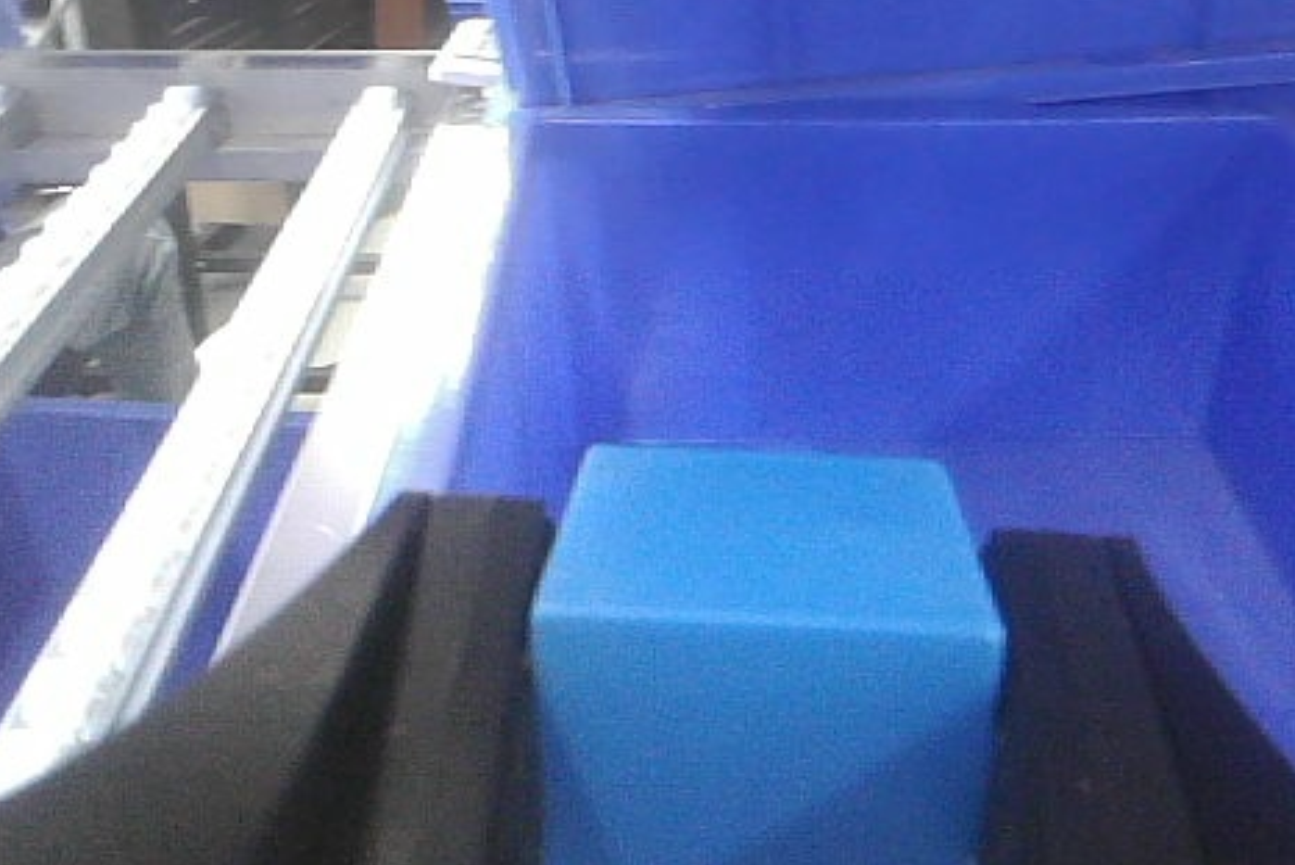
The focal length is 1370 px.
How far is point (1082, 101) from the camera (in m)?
0.62
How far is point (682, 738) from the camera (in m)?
0.10
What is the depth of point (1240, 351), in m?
0.63
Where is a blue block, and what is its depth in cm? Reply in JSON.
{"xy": [771, 629], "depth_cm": 10.0}
